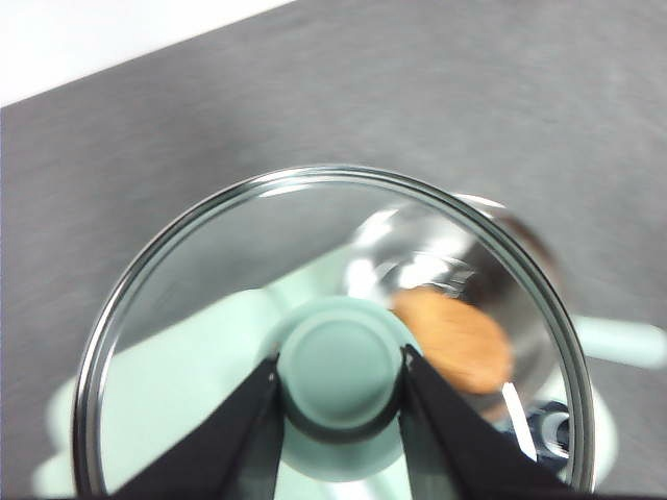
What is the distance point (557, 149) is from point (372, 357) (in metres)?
0.504

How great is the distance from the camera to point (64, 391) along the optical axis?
0.391m

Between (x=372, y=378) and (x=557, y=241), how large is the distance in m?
0.443

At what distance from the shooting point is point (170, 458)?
0.075 metres

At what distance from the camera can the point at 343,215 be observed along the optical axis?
470mm

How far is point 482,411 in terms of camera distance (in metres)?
0.284

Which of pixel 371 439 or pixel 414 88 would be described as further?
pixel 414 88

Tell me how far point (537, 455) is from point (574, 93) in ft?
1.384

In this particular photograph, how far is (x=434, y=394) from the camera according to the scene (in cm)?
9.4

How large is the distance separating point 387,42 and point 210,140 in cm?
24.3

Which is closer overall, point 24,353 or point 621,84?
point 24,353

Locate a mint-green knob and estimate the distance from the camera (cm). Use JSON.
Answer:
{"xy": [341, 368], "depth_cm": 10.6}

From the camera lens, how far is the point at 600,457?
37.0cm

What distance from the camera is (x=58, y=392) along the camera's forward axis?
1.281 ft

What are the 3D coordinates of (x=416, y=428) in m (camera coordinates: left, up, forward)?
(-0.016, -0.037, 0.099)

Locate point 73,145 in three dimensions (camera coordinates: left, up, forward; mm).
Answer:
(266, 105, 473)

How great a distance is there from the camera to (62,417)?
0.384 m
